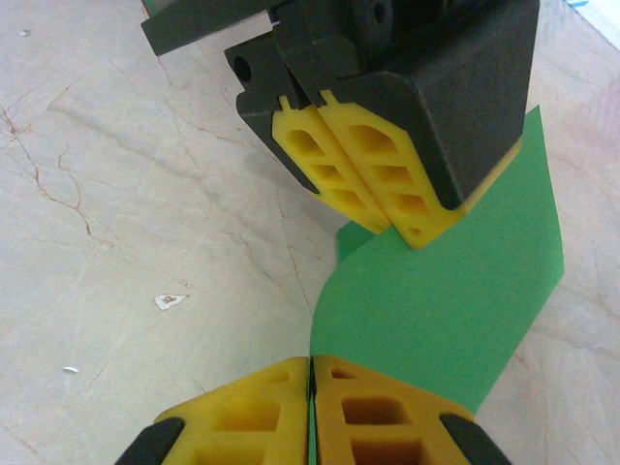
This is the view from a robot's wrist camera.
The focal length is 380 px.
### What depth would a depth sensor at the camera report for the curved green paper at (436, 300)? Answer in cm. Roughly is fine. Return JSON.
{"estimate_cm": 14}

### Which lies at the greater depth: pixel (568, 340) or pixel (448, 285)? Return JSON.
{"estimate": "pixel (568, 340)"}

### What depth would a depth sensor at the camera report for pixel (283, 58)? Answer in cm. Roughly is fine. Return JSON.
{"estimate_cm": 7}

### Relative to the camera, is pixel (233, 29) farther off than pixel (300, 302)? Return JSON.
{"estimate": true}

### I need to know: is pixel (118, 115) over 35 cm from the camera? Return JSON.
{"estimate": false}

